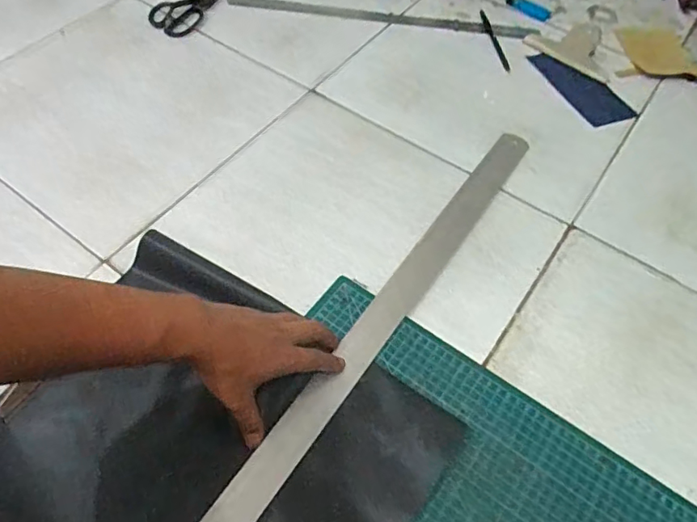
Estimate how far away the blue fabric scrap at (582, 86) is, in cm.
76.5
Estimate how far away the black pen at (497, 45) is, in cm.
83.1
